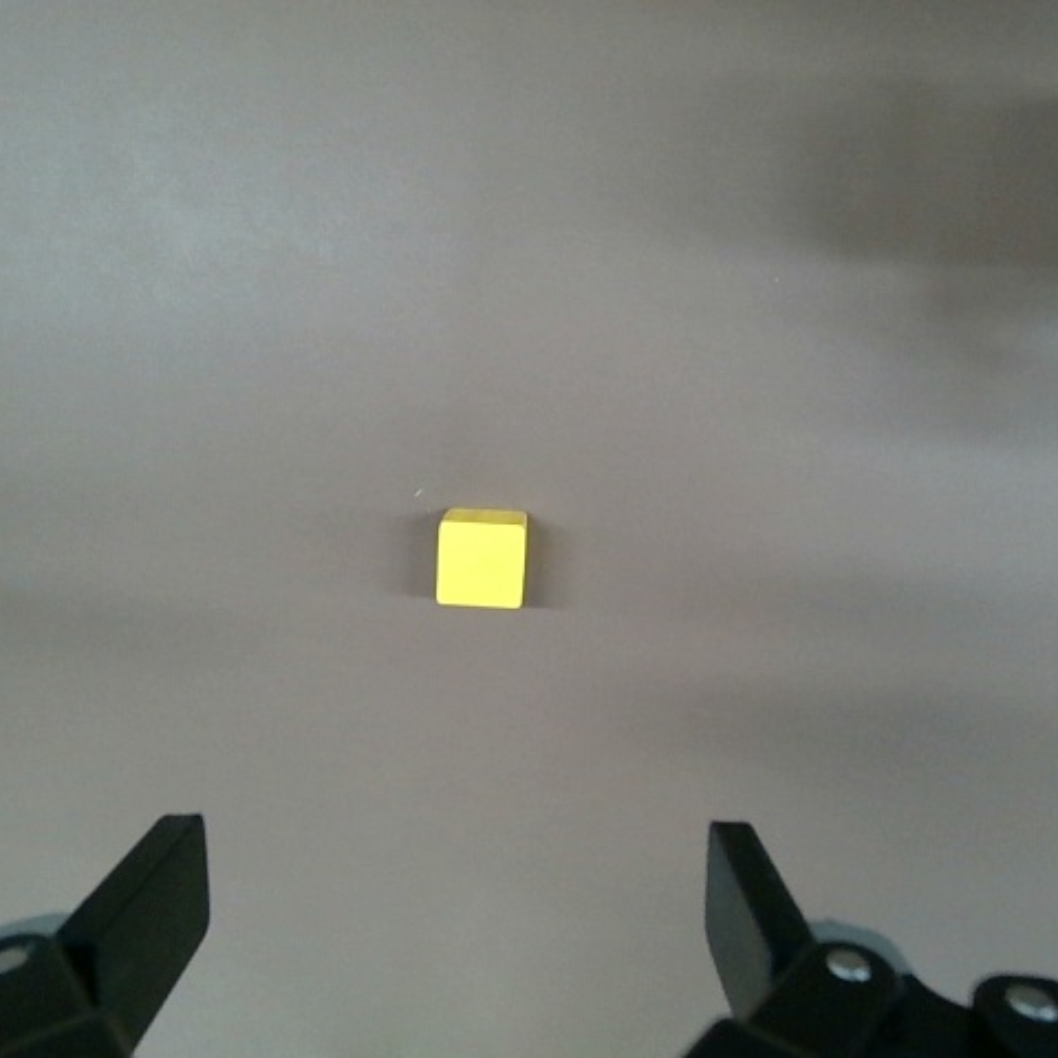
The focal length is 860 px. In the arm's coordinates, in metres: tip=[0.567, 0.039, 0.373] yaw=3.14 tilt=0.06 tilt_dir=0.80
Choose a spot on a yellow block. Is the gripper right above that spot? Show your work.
Yellow block: pixel (479, 541)
Going straight down, the gripper lands at: (521, 545)
Error right in the image ≈ -0.024 m
Error up in the image ≈ 0.003 m
Image right, in the arm's axes = (cos(yaw), sin(yaw)) = (cos(3.14), sin(3.14)) = (-1.000, 0.002)
Image up, in the arm's axes = (-sin(yaw), cos(yaw)) = (-0.002, -1.000)
Move = error right × image right + error up × image up = -0.024 × (-1.000, 0.002) + 0.003 × (-0.002, -1.000) = (0.024, -0.003) m
Goal = tip + move = (0.567, 0.039) + (0.024, -0.003) = (0.591, 0.036) m
Length of the move = √(0.024² + (-0.003)²) = 0.024 m
Lined up (within 0.02 m)? 0.024 ≥ 0.02, so no
